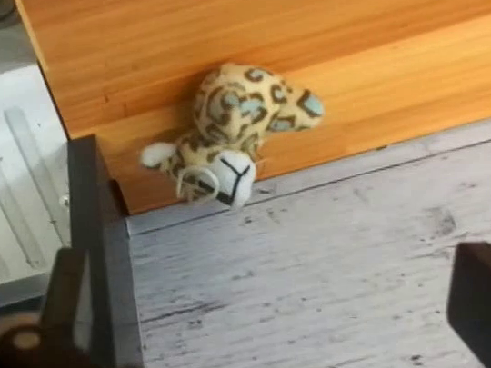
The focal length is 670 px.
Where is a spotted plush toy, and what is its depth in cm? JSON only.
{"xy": [250, 104], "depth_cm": 23.4}
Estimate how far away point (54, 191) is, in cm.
29.2
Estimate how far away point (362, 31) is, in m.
0.25
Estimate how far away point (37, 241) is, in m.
0.31
